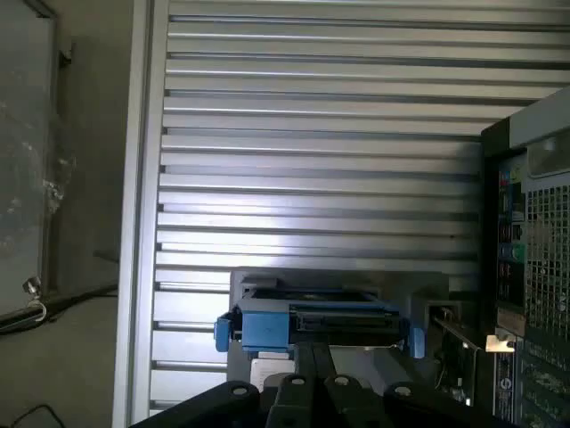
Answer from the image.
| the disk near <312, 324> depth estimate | 19.8 centimeters |
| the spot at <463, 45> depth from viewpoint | 35.8 centimeters |
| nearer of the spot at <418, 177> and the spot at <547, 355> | The spot at <547, 355> |
